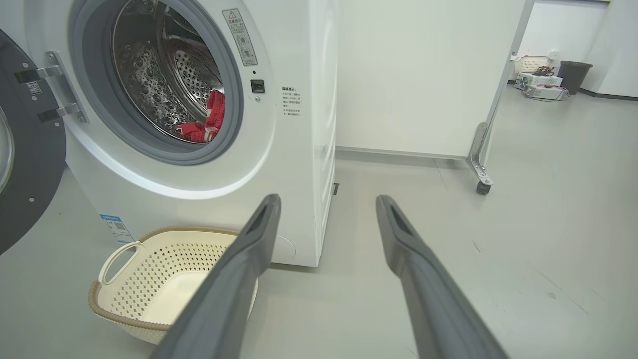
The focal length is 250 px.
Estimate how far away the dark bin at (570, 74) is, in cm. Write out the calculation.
Real span ≈ 21.1 cm
Edges: (559, 69), (582, 81)
Span in pixels = √((582 − 559)² + (81 − 69)²) = 26 px
Distance from the camera = focal length × real span / span in pixels = 250 × 21.1 / 26 = 202.9 cm
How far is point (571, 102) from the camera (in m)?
1.897
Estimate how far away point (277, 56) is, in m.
0.339
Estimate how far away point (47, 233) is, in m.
0.708
